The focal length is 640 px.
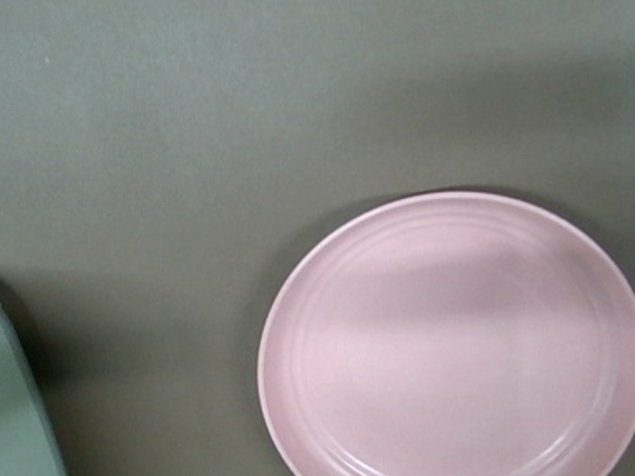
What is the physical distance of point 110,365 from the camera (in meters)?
0.365

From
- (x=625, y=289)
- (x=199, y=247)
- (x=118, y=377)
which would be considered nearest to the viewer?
(x=625, y=289)

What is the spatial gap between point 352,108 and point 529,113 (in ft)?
0.282

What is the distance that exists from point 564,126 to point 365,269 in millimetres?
121

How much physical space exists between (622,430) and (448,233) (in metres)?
0.141

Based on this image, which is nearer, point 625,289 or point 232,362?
point 625,289

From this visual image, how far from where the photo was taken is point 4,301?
0.361m

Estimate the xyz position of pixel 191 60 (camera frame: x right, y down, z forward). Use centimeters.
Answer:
(-6.0, -8.5, 32.0)

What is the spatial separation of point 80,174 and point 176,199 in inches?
1.99

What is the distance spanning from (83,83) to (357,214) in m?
0.149

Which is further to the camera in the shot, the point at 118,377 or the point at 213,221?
the point at 118,377

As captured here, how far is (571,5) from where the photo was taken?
29.6 centimetres

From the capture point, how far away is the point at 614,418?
12.83 inches

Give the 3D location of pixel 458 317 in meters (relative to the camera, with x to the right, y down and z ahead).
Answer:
(0.075, 0.042, 0.335)

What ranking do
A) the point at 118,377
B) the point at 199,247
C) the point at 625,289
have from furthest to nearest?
the point at 118,377 > the point at 199,247 > the point at 625,289

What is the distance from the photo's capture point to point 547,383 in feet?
1.104

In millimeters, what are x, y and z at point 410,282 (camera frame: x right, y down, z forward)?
(49, 24, 332)

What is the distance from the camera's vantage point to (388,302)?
0.336 m

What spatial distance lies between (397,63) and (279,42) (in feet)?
0.187

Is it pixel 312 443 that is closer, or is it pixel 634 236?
pixel 634 236

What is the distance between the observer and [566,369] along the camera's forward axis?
1.091ft

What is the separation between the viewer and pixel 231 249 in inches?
13.46

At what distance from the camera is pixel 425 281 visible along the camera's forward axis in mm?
332
